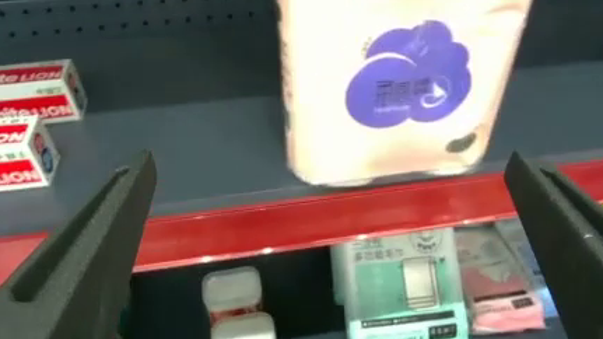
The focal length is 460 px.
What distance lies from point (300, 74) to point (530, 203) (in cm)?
19.9

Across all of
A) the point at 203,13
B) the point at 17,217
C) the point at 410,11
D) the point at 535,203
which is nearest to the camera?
the point at 535,203

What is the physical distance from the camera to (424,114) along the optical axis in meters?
0.313

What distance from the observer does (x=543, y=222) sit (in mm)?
113

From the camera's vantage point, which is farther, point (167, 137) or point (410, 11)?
point (167, 137)

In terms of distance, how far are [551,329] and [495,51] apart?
0.564 meters

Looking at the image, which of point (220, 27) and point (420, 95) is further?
point (220, 27)

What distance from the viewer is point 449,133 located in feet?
1.075

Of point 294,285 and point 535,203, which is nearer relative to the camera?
point 535,203

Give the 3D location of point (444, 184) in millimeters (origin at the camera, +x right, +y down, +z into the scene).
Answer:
(108, 11, 351)

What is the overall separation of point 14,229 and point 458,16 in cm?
32.2

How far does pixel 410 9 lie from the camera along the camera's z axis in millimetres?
268

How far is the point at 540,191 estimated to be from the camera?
0.115 m

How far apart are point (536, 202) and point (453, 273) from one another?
23.13 inches

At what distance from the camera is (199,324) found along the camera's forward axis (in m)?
0.671

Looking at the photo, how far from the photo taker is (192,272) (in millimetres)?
722

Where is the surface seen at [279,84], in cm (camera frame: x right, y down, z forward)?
(-2.2, -8.2, 45.0)

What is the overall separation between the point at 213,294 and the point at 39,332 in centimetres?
58.8

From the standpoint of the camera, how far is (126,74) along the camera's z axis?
46.1 cm

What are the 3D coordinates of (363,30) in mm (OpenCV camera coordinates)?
(36, -81, 273)

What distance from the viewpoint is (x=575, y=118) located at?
39.0cm

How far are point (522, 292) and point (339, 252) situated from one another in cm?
29.2

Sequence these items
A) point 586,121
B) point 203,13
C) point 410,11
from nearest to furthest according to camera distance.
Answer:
point 410,11 < point 586,121 < point 203,13
